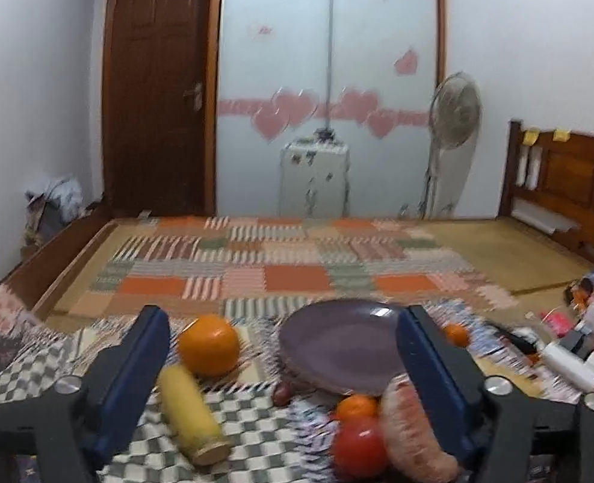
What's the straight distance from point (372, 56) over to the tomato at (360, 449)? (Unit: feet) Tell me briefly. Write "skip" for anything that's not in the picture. Best guess: 7.7 feet.
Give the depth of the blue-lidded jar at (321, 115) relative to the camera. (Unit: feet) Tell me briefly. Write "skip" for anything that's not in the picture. skip
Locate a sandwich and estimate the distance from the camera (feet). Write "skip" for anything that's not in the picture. skip
